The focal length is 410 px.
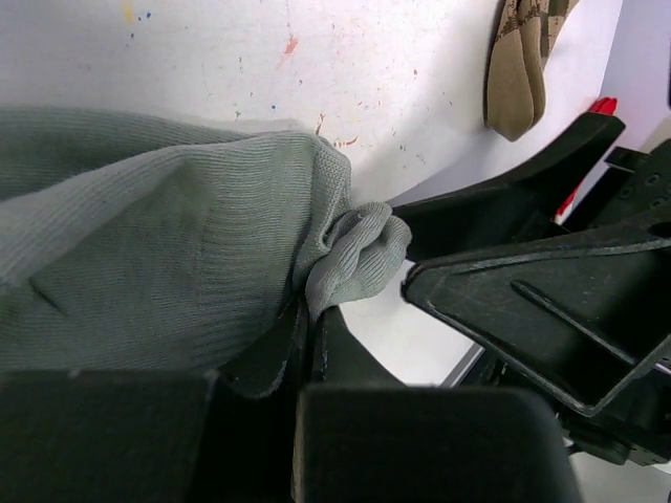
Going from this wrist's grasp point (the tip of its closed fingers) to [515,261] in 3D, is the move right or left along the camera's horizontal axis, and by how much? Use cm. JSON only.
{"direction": "right", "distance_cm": 6.3}

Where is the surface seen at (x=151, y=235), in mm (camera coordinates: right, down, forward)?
(-43, -4, 96)

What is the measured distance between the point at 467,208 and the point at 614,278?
6.4 centimetres

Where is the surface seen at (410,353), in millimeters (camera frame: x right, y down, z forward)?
(48, 63, 260)

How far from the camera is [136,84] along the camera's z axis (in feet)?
0.300

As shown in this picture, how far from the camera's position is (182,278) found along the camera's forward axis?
4.19 inches

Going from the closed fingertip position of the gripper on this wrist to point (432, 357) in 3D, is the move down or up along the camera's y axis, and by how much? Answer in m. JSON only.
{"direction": "down", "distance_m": 0.057}

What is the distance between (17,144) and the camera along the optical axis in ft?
0.252

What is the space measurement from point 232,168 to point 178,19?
0.117 feet

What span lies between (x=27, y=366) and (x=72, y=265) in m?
0.022

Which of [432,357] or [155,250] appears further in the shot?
[432,357]

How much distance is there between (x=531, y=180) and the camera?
0.179m

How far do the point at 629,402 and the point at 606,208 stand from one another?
243mm

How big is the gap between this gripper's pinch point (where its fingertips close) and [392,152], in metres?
0.076

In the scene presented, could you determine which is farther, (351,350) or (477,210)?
(477,210)

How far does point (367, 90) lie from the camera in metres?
0.153

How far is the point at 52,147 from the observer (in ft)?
0.262

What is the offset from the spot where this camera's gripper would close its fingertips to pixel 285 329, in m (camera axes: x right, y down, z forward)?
(-0.007, 0.002, -0.043)

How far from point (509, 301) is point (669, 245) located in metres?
0.049

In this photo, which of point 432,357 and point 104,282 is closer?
point 104,282

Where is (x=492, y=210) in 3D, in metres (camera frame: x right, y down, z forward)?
(0.070, -0.020, 0.182)

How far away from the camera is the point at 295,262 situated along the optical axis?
0.446 feet

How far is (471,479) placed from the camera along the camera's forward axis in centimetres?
2.9

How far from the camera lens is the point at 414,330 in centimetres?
25.5

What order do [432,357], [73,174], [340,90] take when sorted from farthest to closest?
[432,357] → [340,90] → [73,174]

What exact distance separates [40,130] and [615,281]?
0.162 meters

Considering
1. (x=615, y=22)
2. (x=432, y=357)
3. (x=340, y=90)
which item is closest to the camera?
(x=340, y=90)
